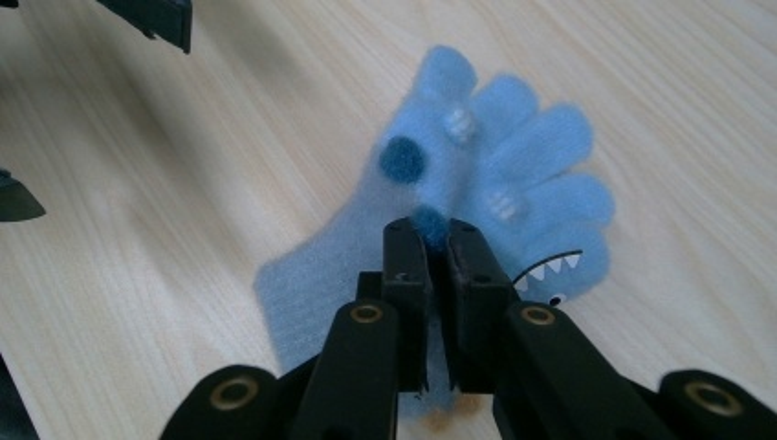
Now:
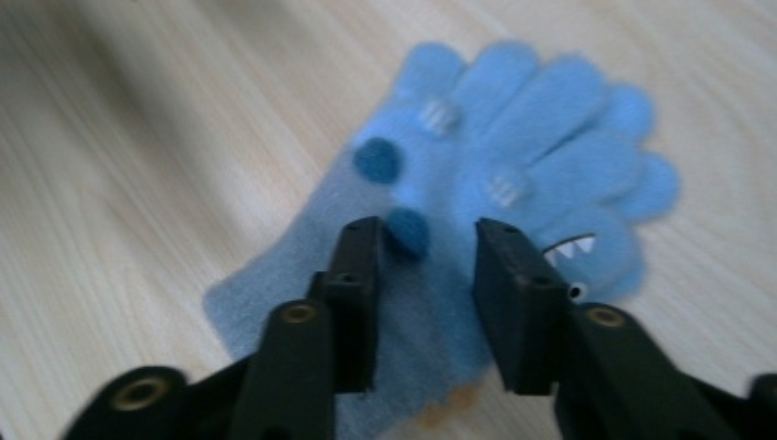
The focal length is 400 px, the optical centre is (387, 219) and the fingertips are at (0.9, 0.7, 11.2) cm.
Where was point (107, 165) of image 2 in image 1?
[134, 180]
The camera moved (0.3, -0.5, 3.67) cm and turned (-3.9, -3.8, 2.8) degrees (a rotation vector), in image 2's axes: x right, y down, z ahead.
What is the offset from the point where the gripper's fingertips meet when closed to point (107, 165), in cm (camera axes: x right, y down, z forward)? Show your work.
Match in image 1: (134, 180)
Lens distortion: small
With the camera's turn undone = (134, 180) rotated by (3.9, 3.8, -2.8) degrees = (166, 166)
Parallax in x = 166 - 107 = 59 px
Pixels from centre = 166 - 387 = -221 px
Depth = (focal length × move right - pixels from centre × move ahead) / parallax = (400 × 0.3 - (-221) × 3.67) / 59 = (120 - (-811.07)) / 59 = 931.07 / 59 = 15.8 cm
Right of the camera = (x - centre x) × depth / focal length = (107 - 387) × 15.8 / 400 = -11.1 cm
Down from the camera = (y - centre y) × depth / focal length = (165 - 219) × 15.8 / 400 = -2.1 cm
From the fingertips = (right, down, depth) - fingertips = (-11.1, -2.1, 15.8) - (0.9, 0.7, 11.2) = (-12.0, -2.8, 4.6) cm
Between the fingers? no
